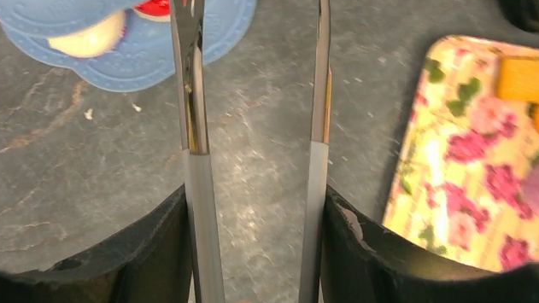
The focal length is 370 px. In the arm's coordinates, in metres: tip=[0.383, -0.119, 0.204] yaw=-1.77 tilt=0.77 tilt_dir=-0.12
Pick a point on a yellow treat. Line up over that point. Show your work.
Yellow treat: at (537, 80)
Where the gripper would land: (274, 138)
Gap right in the image: about 0.216 m
Gap up in the image: about 0.049 m
Image right, in the arm's axes = (cos(yaw), sin(yaw)) = (cos(-1.77), sin(-1.77)) = (-0.198, -0.980)
Image up, in the arm's axes = (-sin(yaw), cos(yaw)) = (0.980, -0.198)
Move = gap right * image right + gap up * image up = 0.216 * (-0.198, -0.980) + 0.049 * (0.980, -0.198) = (0.005, -0.221) m
New position = tip + move = (0.383, -0.119) + (0.005, -0.221) = (0.388, -0.340) m
Length of the move = sqrt(0.005^2 + (-0.221)^2) = 0.221 m
Already lined up (within 0.02 m)? 0.221 >= 0.02, so no
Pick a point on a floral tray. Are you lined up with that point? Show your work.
Floral tray: at (474, 147)
Where the gripper would land: (274, 138)
Gap right in the image: about 0.177 m
Gap up in the image: about -0.008 m
Image right, in the arm's axes = (cos(yaw), sin(yaw)) = (cos(-1.77), sin(-1.77)) = (-0.198, -0.980)
Image up, in the arm's axes = (-sin(yaw), cos(yaw)) = (0.980, -0.198)
Move = gap right * image right + gap up * image up = 0.177 * (-0.198, -0.980) + (-0.008) * (0.980, -0.198) = (-0.043, -0.172) m
New position = tip + move = (0.383, -0.119) + (-0.043, -0.172) = (0.340, -0.291) m
Length of the move = sqrt((-0.043)^2 + (-0.172)^2) = 0.177 m
Lined up (within 0.02 m)? 0.177 >= 0.02, so no
